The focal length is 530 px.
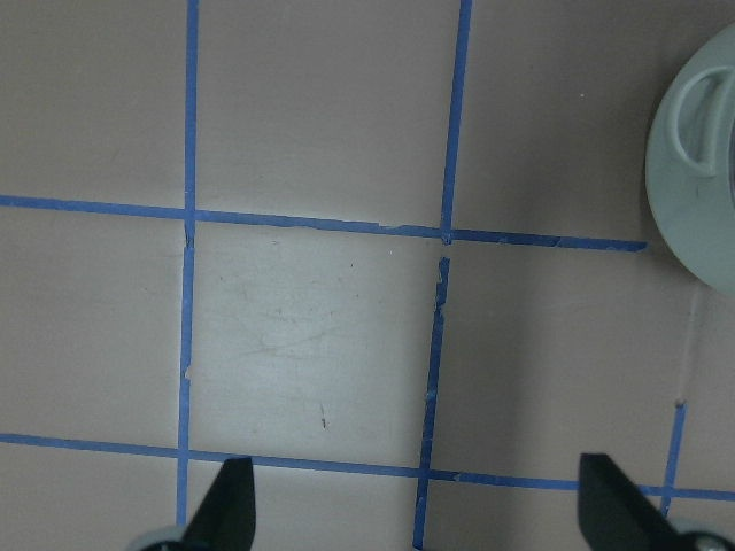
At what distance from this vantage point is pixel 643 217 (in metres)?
0.483

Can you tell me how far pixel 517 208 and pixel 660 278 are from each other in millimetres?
149

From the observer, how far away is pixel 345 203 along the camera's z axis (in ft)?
1.603

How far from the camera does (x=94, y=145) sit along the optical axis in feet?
1.598

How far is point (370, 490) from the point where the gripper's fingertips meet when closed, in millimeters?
399

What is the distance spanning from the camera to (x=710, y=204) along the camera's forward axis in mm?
383

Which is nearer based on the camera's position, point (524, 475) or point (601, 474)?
point (601, 474)

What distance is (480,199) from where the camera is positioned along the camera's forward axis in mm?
485

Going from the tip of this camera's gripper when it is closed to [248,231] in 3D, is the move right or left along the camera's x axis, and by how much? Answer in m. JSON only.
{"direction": "left", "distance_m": 0.126}

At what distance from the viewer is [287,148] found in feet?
1.584

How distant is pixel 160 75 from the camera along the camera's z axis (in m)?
0.476

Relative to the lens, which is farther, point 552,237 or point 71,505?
point 71,505

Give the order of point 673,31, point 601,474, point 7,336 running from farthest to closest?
point 7,336 → point 673,31 → point 601,474

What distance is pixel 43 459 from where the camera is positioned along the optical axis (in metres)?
0.533

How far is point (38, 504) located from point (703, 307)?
0.681 m

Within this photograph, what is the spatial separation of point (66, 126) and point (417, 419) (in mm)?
426

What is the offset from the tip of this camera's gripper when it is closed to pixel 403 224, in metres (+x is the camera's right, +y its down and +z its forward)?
(0.018, -0.107, 0.330)

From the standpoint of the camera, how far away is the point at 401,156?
481 millimetres

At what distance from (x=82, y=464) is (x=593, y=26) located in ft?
2.080

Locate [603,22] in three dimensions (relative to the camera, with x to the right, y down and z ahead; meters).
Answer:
(0.202, -0.222, 0.461)

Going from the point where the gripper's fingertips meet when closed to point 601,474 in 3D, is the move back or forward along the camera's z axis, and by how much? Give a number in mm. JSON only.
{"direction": "back", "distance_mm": 29}

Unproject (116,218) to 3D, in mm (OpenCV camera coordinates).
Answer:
(-237, -55, 496)

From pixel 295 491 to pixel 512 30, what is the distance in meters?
0.478

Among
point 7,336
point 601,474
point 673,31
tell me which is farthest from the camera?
point 7,336

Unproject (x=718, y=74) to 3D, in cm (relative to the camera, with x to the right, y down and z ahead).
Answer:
(24.2, -14.2, 36.8)

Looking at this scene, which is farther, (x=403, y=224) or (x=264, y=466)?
(x=264, y=466)

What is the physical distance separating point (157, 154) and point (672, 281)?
487 mm
